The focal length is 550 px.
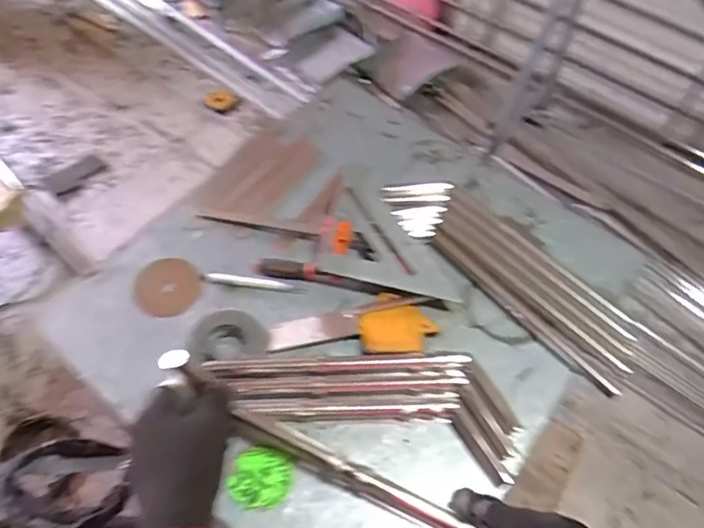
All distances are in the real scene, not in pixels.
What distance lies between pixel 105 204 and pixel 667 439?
1912 millimetres

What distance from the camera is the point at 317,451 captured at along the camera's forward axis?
0.55 meters

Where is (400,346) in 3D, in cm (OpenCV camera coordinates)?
(5.7, 9.7, 64.5)

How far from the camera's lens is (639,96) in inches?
83.03

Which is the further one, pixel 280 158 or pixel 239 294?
pixel 280 158

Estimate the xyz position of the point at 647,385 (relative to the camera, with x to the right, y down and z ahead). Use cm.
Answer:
(88.0, 36.4, 163.6)

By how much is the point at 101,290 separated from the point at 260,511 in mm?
331

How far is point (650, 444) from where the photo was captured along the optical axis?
1546 mm

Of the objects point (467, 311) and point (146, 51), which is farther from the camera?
point (146, 51)

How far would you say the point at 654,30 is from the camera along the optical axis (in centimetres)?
186.5

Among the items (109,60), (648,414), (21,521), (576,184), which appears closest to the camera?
(21,521)

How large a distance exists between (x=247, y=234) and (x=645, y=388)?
4.615ft

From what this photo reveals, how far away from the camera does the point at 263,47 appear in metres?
2.49

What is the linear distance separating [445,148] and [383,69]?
1.56m

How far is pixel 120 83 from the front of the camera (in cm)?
228.1

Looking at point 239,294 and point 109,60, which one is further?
point 109,60

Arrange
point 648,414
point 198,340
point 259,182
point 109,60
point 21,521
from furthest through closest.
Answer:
point 109,60, point 648,414, point 21,521, point 259,182, point 198,340

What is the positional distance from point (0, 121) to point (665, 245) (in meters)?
2.59

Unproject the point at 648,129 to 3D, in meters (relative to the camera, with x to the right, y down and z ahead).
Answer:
(1.153, -0.521, 2.131)

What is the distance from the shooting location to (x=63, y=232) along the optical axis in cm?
183.0

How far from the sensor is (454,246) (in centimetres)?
74.0

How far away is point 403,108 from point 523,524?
2031mm

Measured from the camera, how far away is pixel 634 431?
1.56 metres
